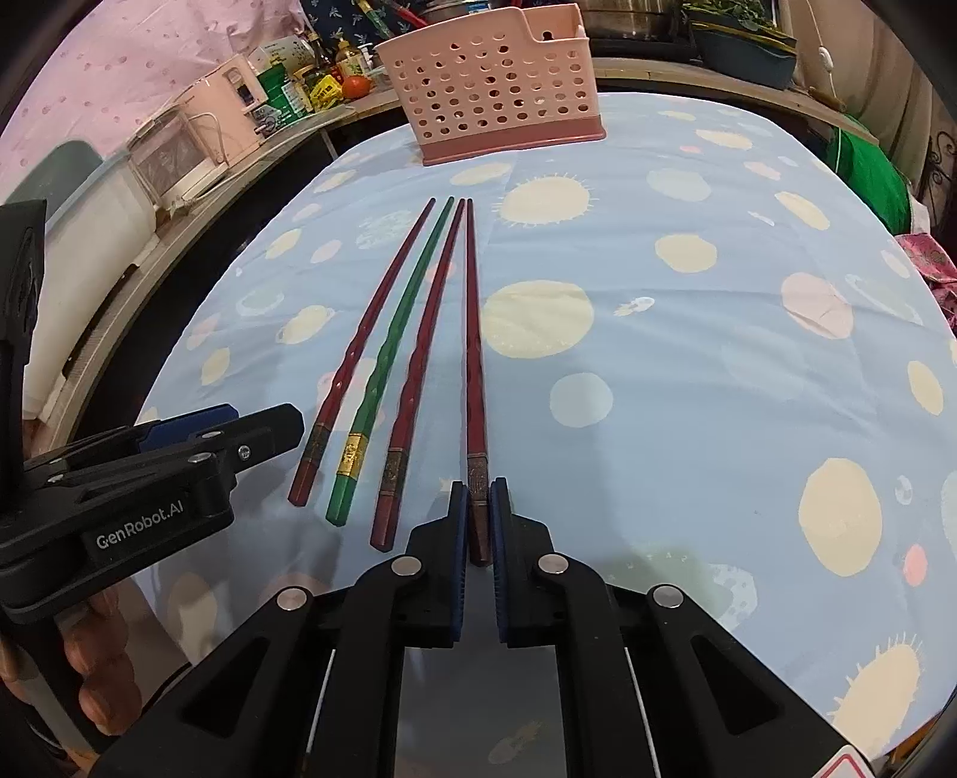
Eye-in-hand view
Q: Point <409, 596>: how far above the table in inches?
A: 2.0
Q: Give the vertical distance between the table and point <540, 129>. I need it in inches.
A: 0.6
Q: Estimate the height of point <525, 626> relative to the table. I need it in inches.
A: 1.9
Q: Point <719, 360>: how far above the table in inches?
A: 0.0
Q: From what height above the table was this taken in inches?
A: 4.8
